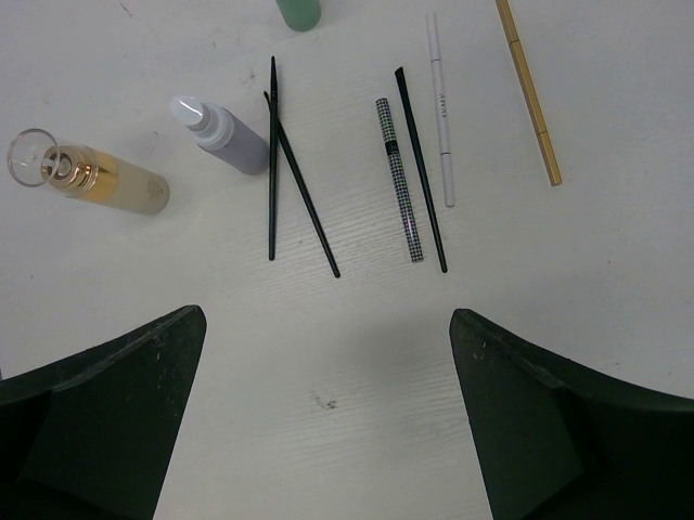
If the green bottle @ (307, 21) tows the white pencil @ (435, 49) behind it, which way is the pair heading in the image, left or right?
left
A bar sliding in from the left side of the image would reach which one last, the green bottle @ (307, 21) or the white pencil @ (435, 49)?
the white pencil
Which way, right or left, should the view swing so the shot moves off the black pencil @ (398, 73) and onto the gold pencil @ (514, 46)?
right
